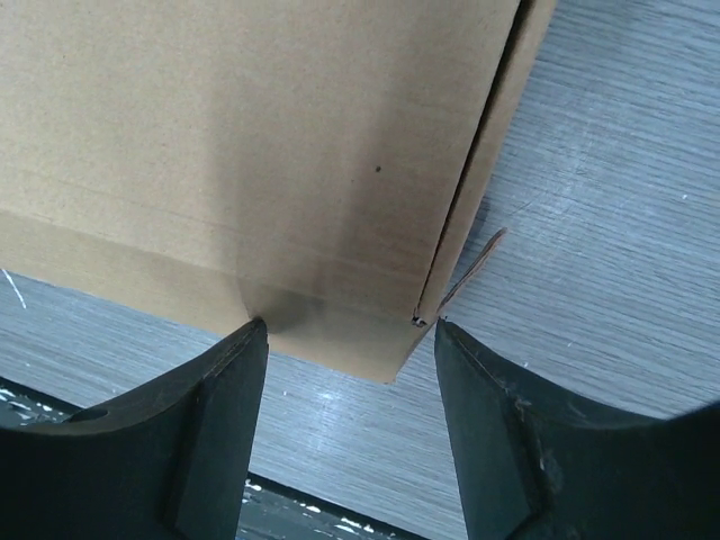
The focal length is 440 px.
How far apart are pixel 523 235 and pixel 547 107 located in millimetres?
45

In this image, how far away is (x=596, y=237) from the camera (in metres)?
0.16

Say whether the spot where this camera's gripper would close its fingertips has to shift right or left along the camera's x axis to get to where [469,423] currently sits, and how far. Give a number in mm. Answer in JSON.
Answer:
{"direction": "right", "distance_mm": 30}

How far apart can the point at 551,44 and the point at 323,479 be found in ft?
0.76

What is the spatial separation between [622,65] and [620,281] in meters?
0.07

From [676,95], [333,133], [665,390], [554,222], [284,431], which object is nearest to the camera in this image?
[333,133]

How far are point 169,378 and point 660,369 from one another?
18.1 cm

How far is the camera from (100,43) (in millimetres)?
115

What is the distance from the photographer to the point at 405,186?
0.11m

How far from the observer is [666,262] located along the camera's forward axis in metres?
0.16

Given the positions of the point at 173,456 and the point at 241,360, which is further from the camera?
the point at 241,360

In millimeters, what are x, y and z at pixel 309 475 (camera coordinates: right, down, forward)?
(-25, 113, 248)

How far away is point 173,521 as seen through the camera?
0.07m

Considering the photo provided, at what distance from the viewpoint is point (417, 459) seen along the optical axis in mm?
225

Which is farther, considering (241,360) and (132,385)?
(132,385)

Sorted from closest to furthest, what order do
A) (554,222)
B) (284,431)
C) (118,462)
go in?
(118,462)
(554,222)
(284,431)

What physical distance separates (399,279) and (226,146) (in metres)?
0.06

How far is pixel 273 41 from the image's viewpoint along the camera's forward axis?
4.12 inches

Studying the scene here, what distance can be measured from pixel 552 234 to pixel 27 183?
178 mm

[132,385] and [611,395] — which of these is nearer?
[611,395]

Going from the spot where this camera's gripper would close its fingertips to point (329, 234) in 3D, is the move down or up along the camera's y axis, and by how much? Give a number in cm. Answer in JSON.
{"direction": "up", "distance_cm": 2.9}

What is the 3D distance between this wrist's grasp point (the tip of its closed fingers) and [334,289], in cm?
2.1

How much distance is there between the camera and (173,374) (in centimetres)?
9.8

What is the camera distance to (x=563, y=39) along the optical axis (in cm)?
13.3

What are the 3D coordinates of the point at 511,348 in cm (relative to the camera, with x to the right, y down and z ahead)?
(6.6, 3.1, 18.4)

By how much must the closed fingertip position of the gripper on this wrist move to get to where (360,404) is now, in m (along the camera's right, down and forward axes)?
(0.005, 0.045, 0.066)

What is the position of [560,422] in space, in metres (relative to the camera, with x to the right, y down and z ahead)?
(0.030, 0.021, 0.063)
